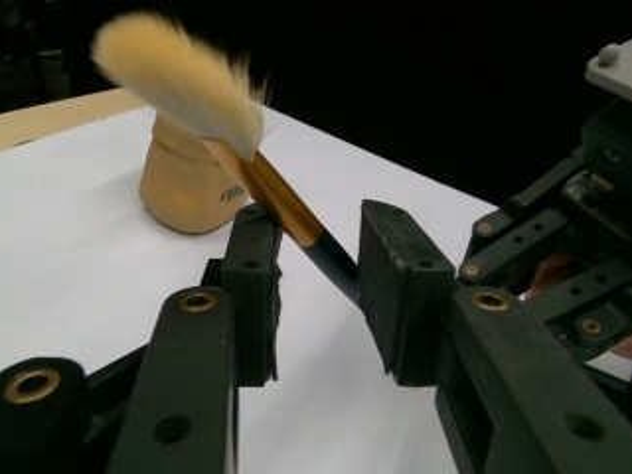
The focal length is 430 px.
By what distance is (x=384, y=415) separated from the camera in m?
0.232

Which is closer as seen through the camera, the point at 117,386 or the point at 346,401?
the point at 117,386

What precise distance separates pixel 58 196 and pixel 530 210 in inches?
11.74

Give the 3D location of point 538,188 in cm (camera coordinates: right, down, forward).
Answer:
(9.8, -2.1, 19.4)

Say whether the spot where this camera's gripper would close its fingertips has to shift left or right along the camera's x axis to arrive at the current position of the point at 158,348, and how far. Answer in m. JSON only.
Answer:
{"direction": "left", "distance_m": 0.026}

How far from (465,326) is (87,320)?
21.6cm

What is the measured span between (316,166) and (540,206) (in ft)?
0.890

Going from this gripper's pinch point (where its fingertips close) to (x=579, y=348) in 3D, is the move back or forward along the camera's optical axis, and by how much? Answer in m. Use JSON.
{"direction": "forward", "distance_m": 0.041}

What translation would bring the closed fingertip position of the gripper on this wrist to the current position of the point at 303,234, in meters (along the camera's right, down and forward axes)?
(-0.006, -0.003, -0.003)

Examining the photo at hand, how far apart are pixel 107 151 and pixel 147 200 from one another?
0.329 ft

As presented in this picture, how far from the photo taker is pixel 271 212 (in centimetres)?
10.6

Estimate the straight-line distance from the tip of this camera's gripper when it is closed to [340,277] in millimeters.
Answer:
14

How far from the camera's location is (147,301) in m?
0.247

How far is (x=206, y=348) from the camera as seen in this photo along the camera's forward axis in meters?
0.063

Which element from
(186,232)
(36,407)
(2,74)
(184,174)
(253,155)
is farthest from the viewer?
(2,74)

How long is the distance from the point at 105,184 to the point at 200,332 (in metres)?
0.300

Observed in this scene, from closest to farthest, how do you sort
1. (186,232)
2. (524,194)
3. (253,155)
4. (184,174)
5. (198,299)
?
(198,299)
(253,155)
(524,194)
(184,174)
(186,232)

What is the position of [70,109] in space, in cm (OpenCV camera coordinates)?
(-26.3, -13.6, 44.1)

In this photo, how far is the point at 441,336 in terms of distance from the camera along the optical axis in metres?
0.082

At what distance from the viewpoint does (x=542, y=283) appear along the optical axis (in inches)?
7.72

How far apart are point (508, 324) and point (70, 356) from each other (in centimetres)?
21.1

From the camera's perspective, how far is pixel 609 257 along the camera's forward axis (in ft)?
0.563

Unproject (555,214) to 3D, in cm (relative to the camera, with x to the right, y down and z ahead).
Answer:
(10.2, -1.0, 18.7)

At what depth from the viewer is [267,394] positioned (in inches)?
8.75

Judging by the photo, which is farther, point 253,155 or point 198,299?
point 253,155

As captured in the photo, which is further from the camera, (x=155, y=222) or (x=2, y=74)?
(x=2, y=74)

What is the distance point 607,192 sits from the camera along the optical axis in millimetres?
181
